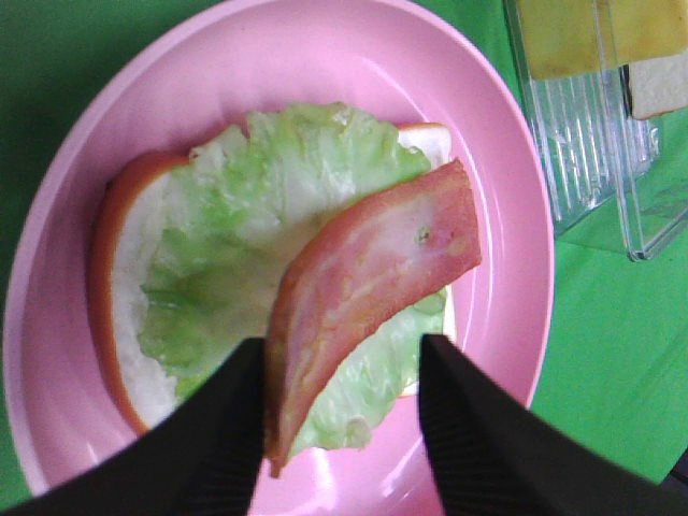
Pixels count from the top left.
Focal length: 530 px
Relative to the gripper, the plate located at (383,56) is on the right.
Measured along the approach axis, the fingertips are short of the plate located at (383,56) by 10 cm.
